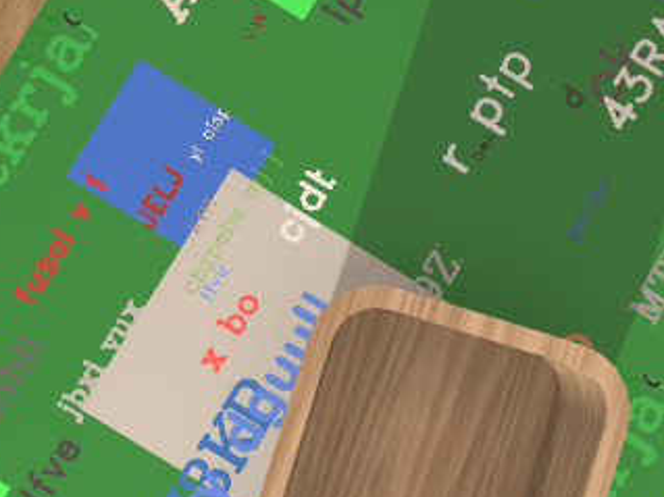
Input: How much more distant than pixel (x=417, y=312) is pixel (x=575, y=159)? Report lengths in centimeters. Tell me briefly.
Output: The gap is 8.0 cm.
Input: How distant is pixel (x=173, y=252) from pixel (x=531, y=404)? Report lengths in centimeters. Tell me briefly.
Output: Around 13.2 cm, point to point.
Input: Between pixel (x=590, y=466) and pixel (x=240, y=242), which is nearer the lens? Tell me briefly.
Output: Pixel (x=590, y=466) is nearer.
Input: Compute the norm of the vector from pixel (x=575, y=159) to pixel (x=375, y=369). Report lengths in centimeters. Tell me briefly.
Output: I get 9.9 cm.
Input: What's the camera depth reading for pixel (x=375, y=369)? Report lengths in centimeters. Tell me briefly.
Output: Roughly 35.3 cm from the viewpoint.
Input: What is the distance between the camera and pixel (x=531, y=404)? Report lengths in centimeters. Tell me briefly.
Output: About 35.1 cm.
